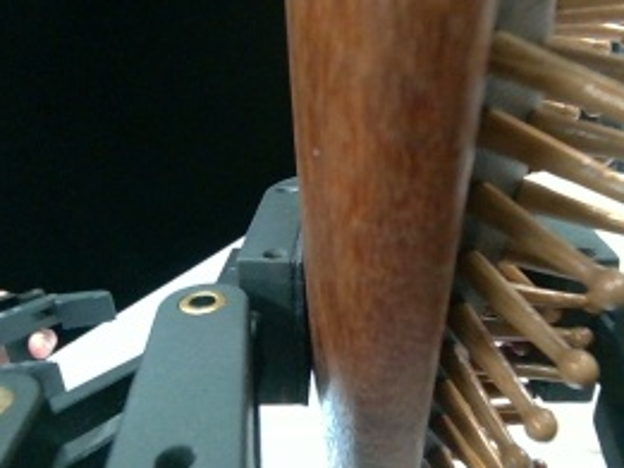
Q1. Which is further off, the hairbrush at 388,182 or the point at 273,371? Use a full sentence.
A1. Looking at the hairbrush at 388,182 and the point at 273,371, the one further back is the point at 273,371.

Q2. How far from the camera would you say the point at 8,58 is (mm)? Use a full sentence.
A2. The depth of the point at 8,58 is 1033 mm.

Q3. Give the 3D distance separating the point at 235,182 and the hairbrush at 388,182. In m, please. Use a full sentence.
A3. A string stretched from the point at 235,182 to the hairbrush at 388,182 would measure 1.313 m.

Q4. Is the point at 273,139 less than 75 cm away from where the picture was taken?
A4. no

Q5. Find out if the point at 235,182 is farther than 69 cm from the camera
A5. yes

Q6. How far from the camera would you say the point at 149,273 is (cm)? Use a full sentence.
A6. The point at 149,273 has a depth from the camera of 131.6 cm.

